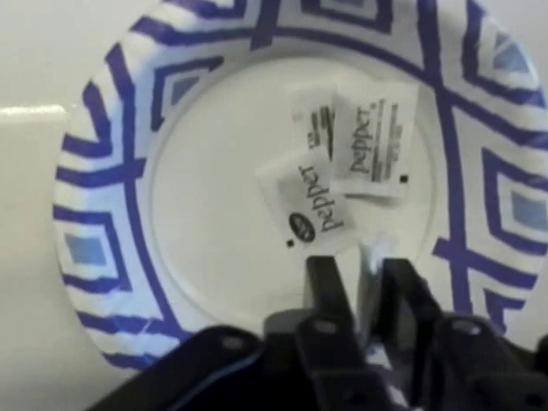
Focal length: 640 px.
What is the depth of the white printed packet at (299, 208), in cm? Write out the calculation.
Physical span ≈ 2.4 cm
Edge pixels: (272, 220), (338, 192)
Span in pixels = √((338 − 272)² + (220 − 192)²) = 72 px
Distance from the camera = focal length × physical span / span in pixels = 640 × 2.4 / 72 = 21.3 cm
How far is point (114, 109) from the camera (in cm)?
17.2
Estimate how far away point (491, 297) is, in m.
0.205
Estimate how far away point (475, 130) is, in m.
0.200
